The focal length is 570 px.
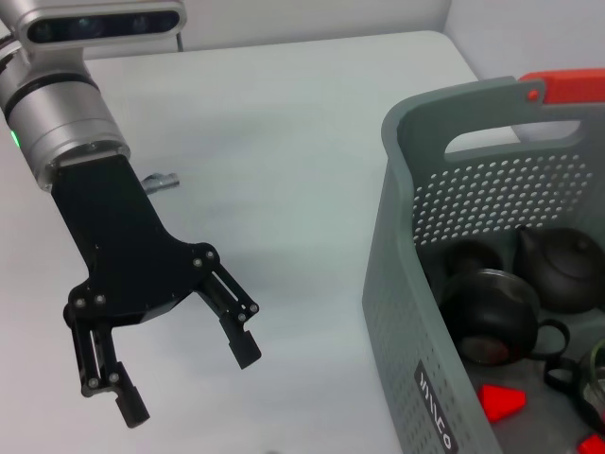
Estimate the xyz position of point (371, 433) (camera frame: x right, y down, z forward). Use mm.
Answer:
(47, 151, 428)

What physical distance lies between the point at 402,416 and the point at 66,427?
243mm

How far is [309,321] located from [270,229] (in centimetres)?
10.6

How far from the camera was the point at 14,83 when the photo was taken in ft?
1.061

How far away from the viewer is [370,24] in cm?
74.9

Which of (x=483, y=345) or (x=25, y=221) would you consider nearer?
(x=483, y=345)

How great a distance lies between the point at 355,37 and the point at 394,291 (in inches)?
18.87

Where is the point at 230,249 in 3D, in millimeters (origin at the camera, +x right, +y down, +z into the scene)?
(-72, 17, 528)

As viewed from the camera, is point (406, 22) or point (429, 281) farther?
point (406, 22)

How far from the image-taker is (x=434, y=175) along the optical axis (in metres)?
0.437

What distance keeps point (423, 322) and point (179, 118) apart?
0.413m

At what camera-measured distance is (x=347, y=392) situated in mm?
447

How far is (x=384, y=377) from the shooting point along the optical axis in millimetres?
440

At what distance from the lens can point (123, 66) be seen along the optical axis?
2.271ft

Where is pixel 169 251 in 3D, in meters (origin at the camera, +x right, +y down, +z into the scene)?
(-0.077, 0.011, 0.318)

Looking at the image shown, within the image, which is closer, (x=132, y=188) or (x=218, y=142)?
(x=132, y=188)

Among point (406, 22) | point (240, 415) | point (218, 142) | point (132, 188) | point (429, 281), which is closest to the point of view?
point (132, 188)

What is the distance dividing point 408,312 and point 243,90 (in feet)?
1.345

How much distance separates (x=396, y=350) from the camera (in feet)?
1.302

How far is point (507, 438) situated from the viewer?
0.428m

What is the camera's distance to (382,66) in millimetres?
717

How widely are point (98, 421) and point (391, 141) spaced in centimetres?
29.3

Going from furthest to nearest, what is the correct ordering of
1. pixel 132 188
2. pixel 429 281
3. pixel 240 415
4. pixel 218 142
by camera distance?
pixel 218 142, pixel 429 281, pixel 240 415, pixel 132 188
